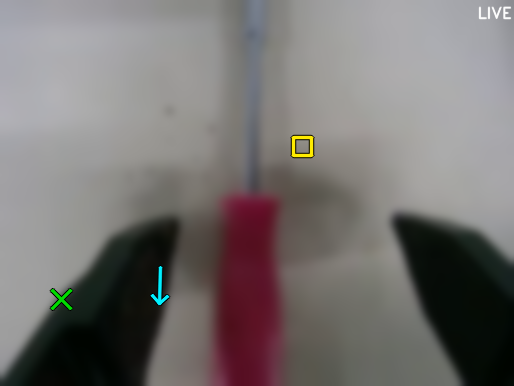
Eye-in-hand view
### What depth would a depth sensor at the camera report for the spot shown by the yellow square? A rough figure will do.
12 centimeters

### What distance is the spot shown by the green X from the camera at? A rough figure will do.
6 centimeters

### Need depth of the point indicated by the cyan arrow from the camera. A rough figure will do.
8 centimeters

